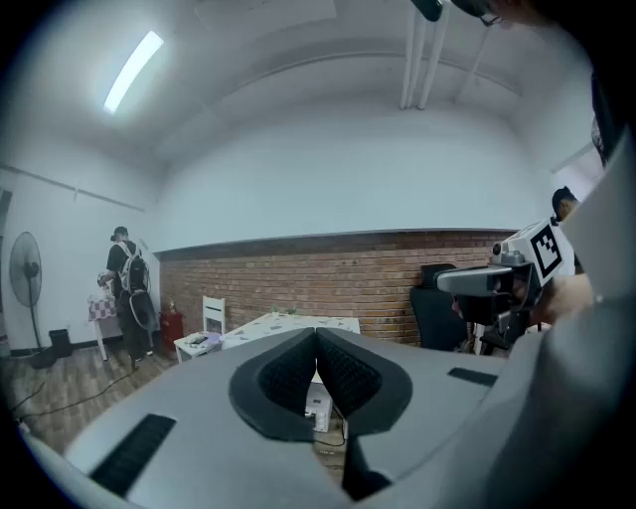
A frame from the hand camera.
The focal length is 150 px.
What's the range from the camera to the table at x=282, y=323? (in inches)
41.2 in.

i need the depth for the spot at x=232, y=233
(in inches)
52.2 in.

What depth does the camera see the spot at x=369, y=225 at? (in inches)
40.8 in.

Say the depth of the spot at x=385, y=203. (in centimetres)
101.9 cm.

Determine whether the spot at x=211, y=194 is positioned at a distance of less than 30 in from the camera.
No.

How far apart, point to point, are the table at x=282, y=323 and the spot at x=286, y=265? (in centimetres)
49.1 cm.

